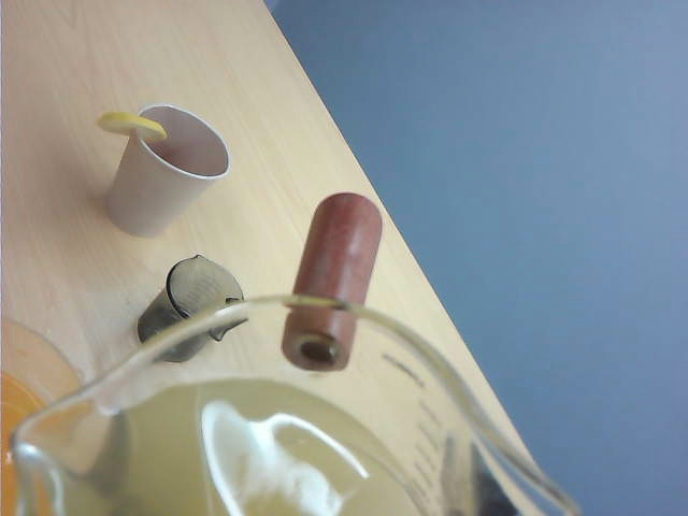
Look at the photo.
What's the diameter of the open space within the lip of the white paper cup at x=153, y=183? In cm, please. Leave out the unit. 7
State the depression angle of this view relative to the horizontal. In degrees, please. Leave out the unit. 34
